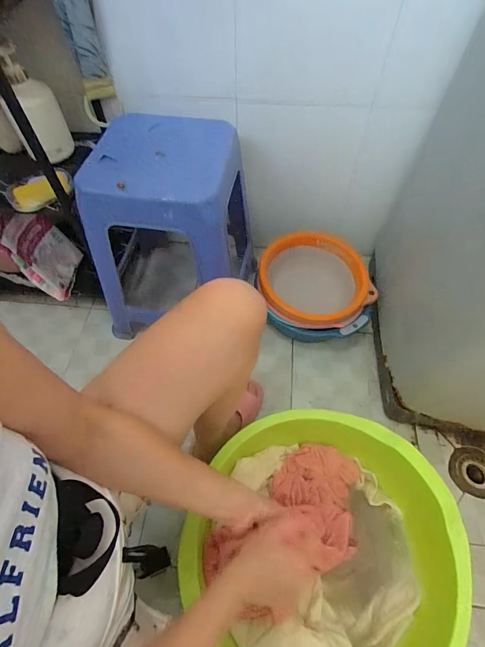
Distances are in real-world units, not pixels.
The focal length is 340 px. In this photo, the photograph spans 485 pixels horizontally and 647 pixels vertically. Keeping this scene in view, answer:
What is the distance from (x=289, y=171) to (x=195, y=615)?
96.4 centimetres

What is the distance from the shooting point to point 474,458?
2.602 ft

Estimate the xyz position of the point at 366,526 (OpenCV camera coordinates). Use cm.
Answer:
(24.3, 39.7, 66.6)

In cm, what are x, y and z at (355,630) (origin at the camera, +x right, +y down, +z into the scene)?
(19.2, 52.2, 57.3)

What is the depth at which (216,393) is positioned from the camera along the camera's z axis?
1.488 feet

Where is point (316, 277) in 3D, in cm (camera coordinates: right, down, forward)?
(22.4, -13.8, 104.9)

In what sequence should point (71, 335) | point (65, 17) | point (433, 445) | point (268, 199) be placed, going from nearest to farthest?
point (65, 17), point (433, 445), point (71, 335), point (268, 199)

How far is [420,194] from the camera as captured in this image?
3.123 feet

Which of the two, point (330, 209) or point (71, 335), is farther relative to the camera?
point (330, 209)

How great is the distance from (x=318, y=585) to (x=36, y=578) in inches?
19.73

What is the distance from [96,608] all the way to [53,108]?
802 millimetres

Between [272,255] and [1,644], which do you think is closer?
[1,644]

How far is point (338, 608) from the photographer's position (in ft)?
1.956

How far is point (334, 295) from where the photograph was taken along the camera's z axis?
1.065 metres

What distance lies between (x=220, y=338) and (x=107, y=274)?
0.431 m

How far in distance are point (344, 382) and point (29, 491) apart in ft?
2.537

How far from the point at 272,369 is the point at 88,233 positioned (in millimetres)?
526

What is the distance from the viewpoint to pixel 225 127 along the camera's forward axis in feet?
2.277

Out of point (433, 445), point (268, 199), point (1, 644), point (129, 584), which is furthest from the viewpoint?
point (268, 199)

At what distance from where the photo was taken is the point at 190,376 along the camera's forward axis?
0.437 m

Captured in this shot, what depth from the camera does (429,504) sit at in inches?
25.37

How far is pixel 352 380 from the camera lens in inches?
35.59

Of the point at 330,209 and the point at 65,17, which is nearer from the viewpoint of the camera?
the point at 65,17
